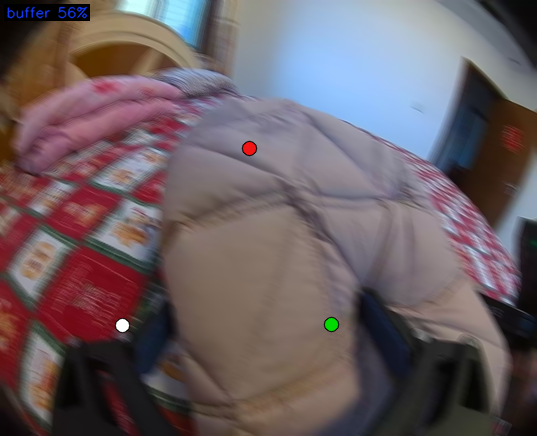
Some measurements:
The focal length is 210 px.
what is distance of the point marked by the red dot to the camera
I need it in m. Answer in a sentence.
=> Seen from the camera, the point marked by the red dot lies at a depth of 0.10m.
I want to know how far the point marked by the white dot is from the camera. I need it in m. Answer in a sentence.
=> The point marked by the white dot has a depth from the camera of 0.11m.
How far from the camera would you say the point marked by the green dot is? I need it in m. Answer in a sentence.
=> The point marked by the green dot lies at roughly 0.08m from the camera.
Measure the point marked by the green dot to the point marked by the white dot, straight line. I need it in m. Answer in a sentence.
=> Measured in 3D, the distance from the point marked by the green dot to the point marked by the white dot is 0.14m.
